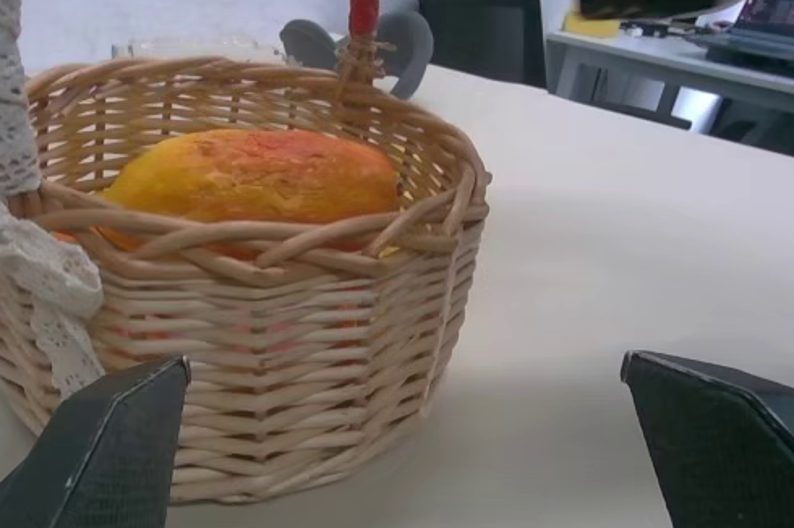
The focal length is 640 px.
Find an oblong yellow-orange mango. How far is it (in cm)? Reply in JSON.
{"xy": [251, 180], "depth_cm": 23.3}
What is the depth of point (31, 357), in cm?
19.1
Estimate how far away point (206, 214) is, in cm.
22.5
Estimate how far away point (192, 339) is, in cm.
17.5
